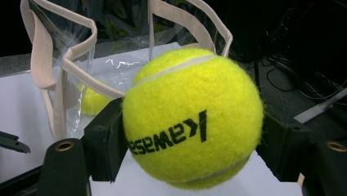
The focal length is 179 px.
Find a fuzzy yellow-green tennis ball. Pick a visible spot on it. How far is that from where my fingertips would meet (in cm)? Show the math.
Where the fingertips would meet: pixel (187, 108), depth: about 11.2 cm
Fuzzy yellow-green tennis ball: pixel (192, 118), depth: about 6.4 cm
Ahead = object depth - fingertip depth = 6.4 - 11.2 = -4.8 cm
Right of the fingertips: about -0.2 cm
Down from the fingertips: about 0.1 cm
Distance = sqrt(ahead^2 + right^2 + down^2) = sqrt((-4.8)^2 + (-0.2)^2 + 0.1^2) = 4.8 cm
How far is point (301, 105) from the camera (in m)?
1.383
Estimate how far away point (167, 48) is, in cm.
50.4
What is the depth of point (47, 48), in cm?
23.6
